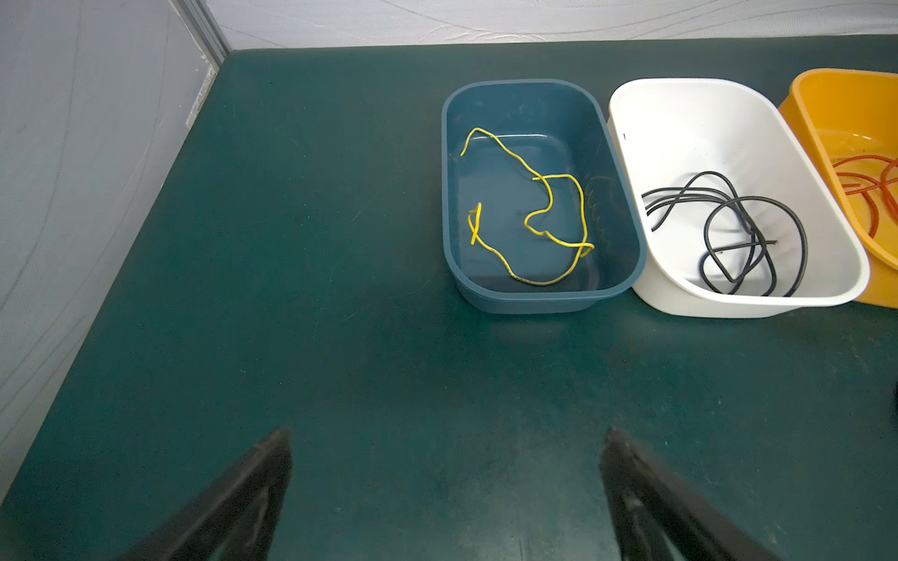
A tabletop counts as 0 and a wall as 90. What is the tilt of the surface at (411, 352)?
0 deg

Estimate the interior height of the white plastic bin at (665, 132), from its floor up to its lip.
6.3 cm

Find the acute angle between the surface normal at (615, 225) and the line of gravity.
84 deg

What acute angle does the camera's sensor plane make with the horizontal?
26 deg

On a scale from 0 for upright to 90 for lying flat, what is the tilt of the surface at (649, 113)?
11 deg

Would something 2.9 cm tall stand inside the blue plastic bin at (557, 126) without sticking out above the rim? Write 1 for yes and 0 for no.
1

